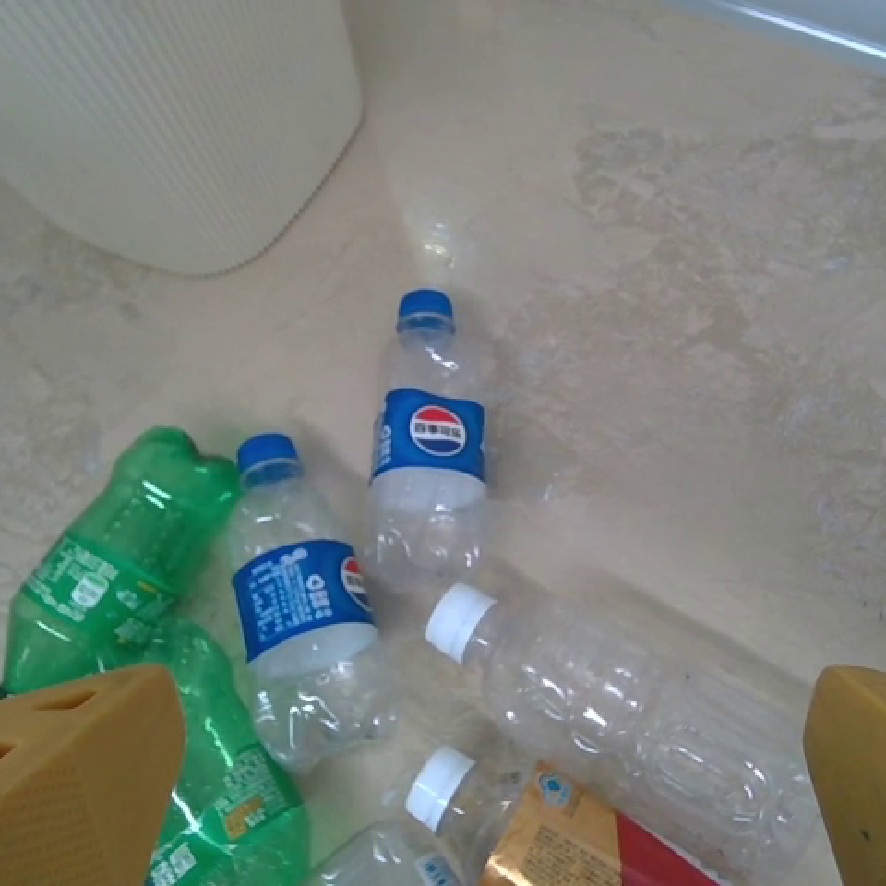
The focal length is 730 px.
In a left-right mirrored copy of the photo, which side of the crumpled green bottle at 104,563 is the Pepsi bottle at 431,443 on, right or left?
left
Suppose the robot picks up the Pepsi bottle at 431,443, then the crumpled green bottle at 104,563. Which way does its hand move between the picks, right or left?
left
